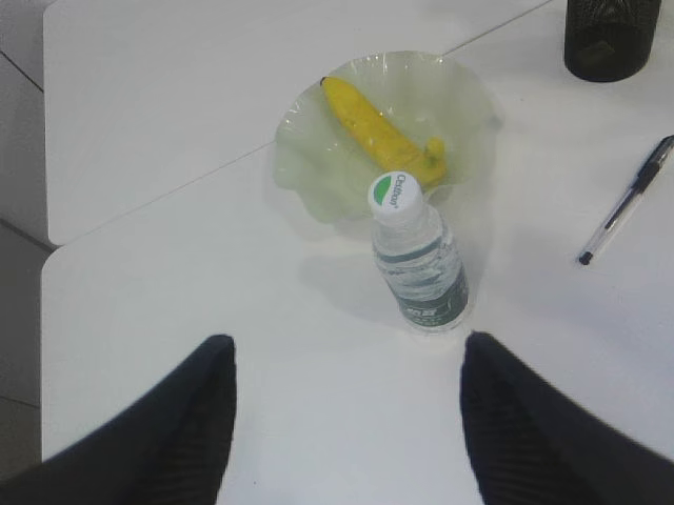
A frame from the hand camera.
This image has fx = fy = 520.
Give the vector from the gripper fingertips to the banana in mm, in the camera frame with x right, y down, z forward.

(49, -117, 385)

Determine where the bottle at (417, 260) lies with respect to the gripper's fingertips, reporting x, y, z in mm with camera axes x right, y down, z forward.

(50, -15, 219)

